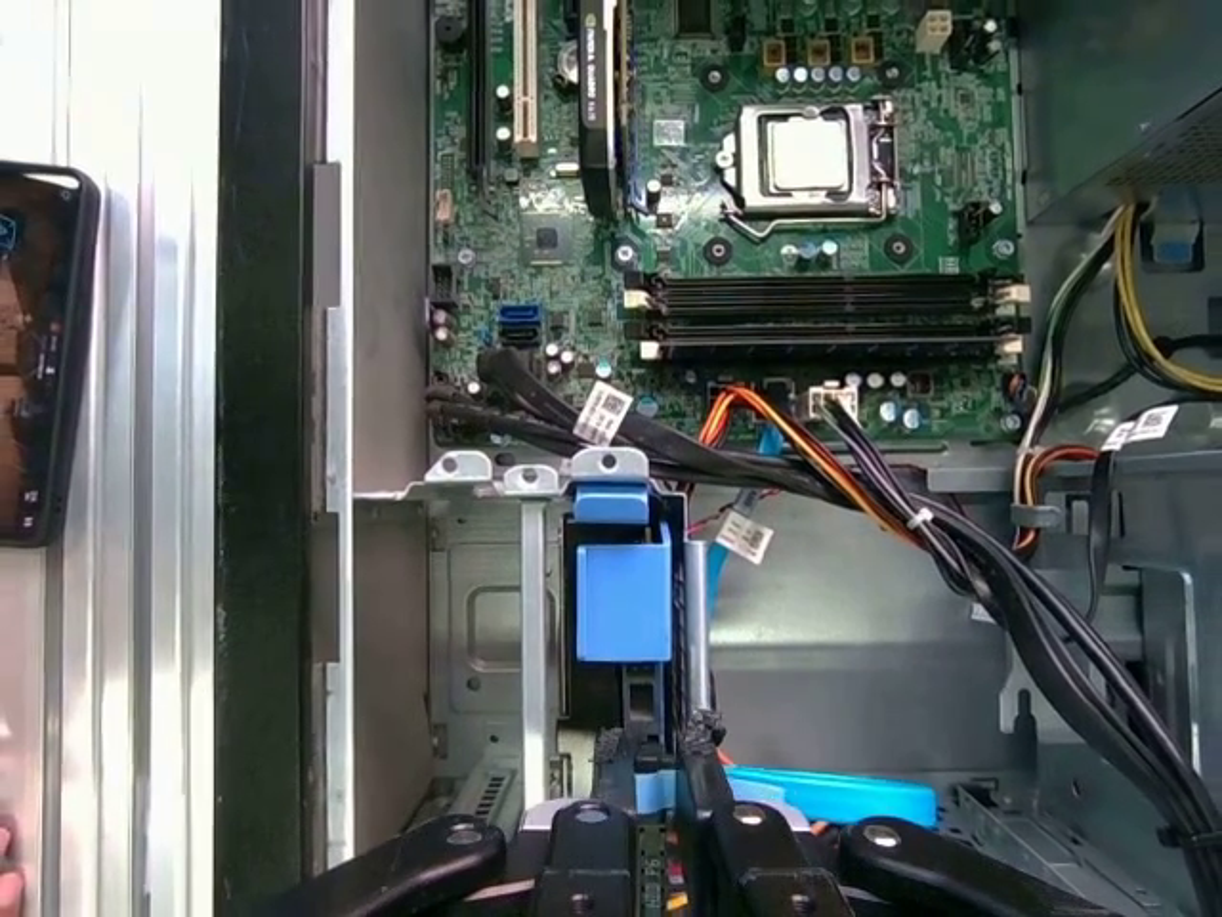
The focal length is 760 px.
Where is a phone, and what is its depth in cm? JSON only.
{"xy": [39, 342], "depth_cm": 32.4}
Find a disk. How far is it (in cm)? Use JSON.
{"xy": [623, 593], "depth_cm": 16.8}
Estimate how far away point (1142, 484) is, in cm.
23.7
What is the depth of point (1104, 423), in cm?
31.3
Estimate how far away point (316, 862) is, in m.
0.156
